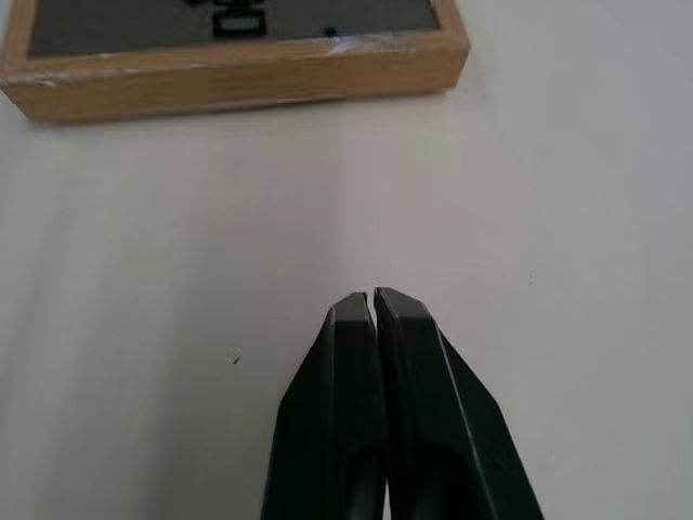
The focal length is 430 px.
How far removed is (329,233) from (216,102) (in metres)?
0.054

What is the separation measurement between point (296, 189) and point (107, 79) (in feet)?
0.198

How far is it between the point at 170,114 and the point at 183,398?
8.7cm

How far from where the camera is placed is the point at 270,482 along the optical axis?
0.056 metres

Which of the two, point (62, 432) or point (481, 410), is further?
point (62, 432)

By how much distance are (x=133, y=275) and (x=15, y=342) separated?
0.032m

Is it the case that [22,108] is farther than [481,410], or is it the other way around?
[22,108]

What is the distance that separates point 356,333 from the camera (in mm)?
73

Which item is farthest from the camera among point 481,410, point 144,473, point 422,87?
point 422,87

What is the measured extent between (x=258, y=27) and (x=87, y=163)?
65 millimetres

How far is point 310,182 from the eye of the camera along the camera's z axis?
0.421ft

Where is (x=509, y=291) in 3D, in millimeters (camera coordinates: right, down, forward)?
(47, 9, 119)

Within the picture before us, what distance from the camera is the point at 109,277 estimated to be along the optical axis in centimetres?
11.5

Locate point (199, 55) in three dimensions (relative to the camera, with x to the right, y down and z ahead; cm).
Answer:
(-4.0, -5.8, 12.0)

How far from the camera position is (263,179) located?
0.128m

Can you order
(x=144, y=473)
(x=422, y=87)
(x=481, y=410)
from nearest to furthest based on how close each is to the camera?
(x=481, y=410)
(x=144, y=473)
(x=422, y=87)

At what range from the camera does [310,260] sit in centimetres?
11.9

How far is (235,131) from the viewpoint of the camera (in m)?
0.134

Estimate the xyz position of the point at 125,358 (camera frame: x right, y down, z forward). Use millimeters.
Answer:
(-55, 25, 108)

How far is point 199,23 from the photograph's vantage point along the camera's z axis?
0.409 ft

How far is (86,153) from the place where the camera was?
12.9 cm

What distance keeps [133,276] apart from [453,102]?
4.45 inches
